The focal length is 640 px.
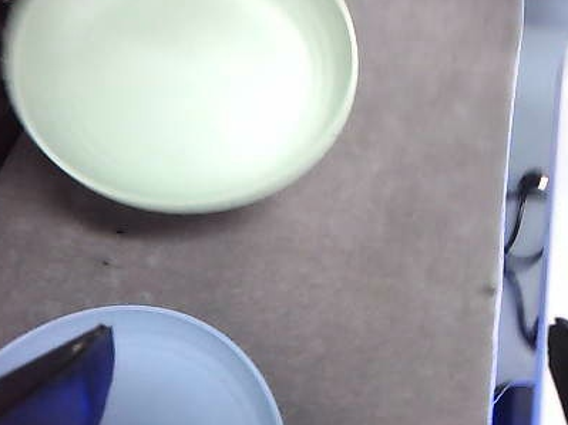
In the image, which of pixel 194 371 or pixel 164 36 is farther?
pixel 164 36

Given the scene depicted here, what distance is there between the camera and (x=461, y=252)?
415 millimetres

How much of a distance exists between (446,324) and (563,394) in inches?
10.86

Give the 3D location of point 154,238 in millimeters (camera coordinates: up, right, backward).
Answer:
(-17, -87, -443)

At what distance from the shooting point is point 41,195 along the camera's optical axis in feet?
1.542

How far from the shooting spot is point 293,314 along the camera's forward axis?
1.324 ft

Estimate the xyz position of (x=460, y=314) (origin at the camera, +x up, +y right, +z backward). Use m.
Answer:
(-0.063, 0.109, -0.392)

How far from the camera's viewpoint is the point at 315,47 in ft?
1.435

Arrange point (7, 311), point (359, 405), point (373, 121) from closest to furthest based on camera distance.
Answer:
1. point (359, 405)
2. point (7, 311)
3. point (373, 121)

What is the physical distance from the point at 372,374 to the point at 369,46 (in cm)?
27.1

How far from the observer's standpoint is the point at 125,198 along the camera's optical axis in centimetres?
38.5

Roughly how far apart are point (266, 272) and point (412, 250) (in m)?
0.096

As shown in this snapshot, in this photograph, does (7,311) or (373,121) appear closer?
(7,311)

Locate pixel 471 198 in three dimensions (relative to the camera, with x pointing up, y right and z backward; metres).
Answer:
(0.010, 0.129, -0.435)

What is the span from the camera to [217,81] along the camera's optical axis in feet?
1.412

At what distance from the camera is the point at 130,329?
1.284ft

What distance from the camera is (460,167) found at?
1.475 ft

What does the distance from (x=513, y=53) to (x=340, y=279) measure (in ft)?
0.789

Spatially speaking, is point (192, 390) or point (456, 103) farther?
point (456, 103)

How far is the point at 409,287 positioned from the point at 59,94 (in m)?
0.247

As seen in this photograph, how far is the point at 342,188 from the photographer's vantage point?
0.449m

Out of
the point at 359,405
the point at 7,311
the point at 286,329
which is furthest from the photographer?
the point at 7,311

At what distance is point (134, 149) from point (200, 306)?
0.349 feet
